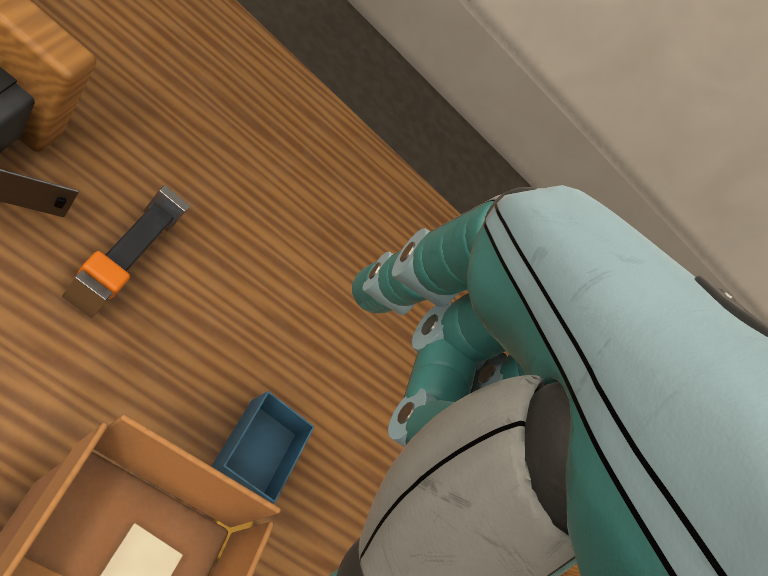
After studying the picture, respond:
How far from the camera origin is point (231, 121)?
122.3 cm

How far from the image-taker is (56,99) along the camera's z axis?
0.890m

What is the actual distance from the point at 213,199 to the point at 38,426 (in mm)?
451

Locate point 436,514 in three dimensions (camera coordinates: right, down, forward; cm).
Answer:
(0.8, 3.3, 10.1)

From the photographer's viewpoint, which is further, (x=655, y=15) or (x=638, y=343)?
(x=655, y=15)

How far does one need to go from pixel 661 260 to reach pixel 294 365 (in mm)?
1022

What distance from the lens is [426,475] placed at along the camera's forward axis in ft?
0.339

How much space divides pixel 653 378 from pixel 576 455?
0.014 meters

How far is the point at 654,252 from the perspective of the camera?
0.114 metres

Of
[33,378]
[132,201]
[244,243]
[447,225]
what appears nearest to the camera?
[447,225]

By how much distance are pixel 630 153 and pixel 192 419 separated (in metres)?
2.468

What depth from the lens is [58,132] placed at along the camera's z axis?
98.9 centimetres

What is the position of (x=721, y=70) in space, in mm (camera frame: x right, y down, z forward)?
(1253, -807, 2558)

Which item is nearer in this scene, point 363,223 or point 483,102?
point 363,223

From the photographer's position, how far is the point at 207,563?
2.330 ft

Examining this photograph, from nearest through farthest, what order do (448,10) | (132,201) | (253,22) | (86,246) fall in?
(86,246) < (132,201) < (253,22) < (448,10)

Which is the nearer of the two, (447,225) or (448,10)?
(447,225)

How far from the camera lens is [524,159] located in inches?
120.20

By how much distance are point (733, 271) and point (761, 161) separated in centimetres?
59.1

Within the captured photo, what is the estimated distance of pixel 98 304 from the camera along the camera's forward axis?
90.3 centimetres

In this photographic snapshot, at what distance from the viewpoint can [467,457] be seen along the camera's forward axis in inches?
3.90

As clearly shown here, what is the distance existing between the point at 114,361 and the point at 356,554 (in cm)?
89.1

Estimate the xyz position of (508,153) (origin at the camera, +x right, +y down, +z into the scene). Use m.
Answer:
(0.553, -0.598, 3.061)
